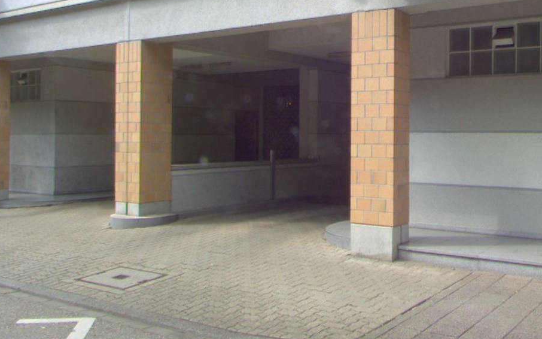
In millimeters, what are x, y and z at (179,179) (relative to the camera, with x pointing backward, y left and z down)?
(-10219, 1450, 137)

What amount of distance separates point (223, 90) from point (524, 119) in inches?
442

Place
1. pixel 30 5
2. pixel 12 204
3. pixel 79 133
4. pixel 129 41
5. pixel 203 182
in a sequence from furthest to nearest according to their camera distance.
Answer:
pixel 79 133 > pixel 12 204 > pixel 30 5 > pixel 203 182 > pixel 129 41

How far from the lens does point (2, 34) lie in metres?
12.2

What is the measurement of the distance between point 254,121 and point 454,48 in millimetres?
11128

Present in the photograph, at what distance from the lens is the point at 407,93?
22.2 feet

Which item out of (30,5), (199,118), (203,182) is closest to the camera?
(203,182)

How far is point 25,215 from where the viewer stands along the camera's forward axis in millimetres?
11475

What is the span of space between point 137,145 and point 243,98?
27.1ft

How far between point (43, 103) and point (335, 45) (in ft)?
22.5

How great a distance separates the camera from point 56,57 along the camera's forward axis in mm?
13510

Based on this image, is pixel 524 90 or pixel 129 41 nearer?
pixel 524 90

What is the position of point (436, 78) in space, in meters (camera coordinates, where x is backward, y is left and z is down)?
(-7.59, -2.21, -1.16)

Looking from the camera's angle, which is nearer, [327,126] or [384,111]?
[384,111]

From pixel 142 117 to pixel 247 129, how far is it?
8.63 metres

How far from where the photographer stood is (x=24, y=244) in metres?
8.86

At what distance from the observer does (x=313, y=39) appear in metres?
10.9

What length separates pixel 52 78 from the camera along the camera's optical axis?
13.6 meters

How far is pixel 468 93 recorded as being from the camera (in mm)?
7305

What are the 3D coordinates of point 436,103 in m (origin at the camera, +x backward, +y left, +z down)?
(-7.60, -2.21, -0.84)

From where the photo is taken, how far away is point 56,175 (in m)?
13.7

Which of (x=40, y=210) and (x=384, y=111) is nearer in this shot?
(x=384, y=111)

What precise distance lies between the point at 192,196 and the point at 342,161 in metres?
4.45
